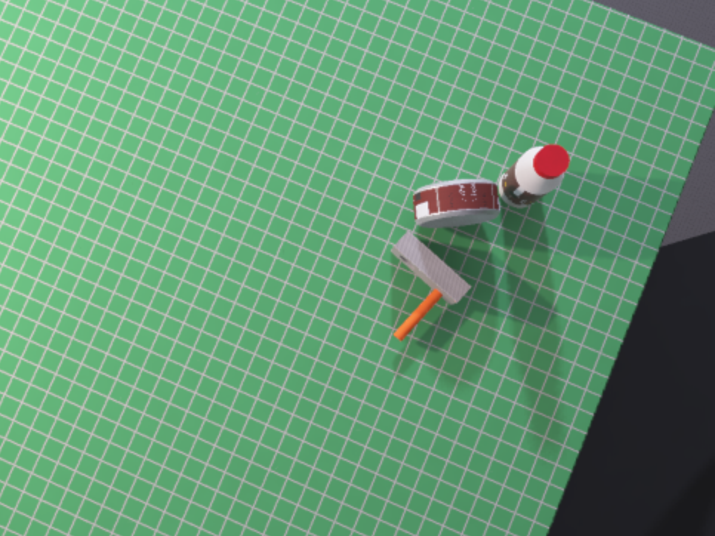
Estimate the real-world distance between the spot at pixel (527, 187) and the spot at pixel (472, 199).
Approx. 53 mm.
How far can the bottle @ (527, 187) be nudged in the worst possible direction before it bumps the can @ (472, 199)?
Approx. 13 mm.
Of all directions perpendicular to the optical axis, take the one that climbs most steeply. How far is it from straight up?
Approx. 84°.
